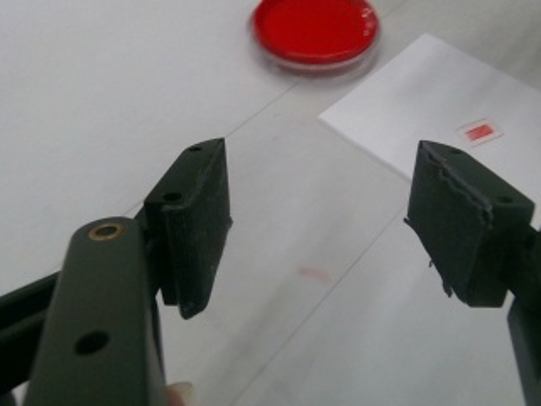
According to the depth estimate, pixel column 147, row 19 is 24.9 centimetres from the camera.
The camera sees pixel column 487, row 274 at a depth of 8.0 centimetres.
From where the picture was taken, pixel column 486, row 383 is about 12.7 centimetres away.
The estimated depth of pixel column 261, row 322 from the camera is 14.4 centimetres.
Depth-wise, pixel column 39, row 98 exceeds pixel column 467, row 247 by 13.1 centimetres.
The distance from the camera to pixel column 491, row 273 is 8.0 centimetres.
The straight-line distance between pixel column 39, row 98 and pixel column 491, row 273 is 23.6 centimetres.
